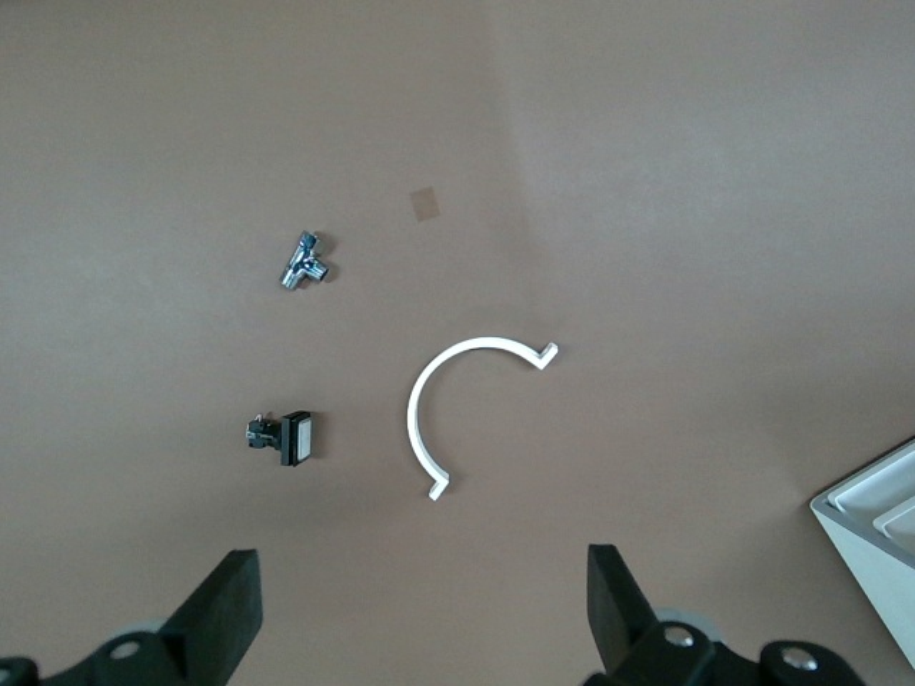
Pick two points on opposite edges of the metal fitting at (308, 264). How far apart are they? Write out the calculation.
Real size ≈ 4.7 cm
Edge pixels: (299, 284), (320, 242)
Size in the image = sqrt((320 - 299)^2 + (284 - 242)^2) = 47 px
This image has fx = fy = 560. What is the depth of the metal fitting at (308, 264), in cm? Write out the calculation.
Distance from the camera = focal length * real size / size in the image = 560 * 4.7 / 47 = 56.0 cm
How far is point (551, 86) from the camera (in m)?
0.534
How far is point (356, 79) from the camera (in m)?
0.536
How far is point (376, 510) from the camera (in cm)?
58.0
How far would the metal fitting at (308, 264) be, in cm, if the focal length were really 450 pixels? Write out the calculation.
Distance from the camera = focal length * real size / size in the image = 450 * 4.7 / 47 = 45.0 cm
